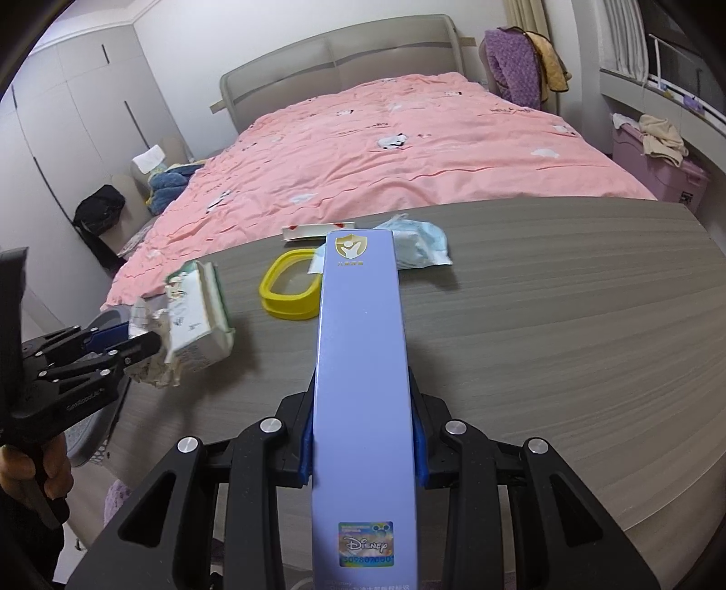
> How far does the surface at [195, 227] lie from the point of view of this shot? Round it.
71 cm.
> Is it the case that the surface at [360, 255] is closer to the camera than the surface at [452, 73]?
Yes.
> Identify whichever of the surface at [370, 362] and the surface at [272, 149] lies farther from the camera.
The surface at [272, 149].
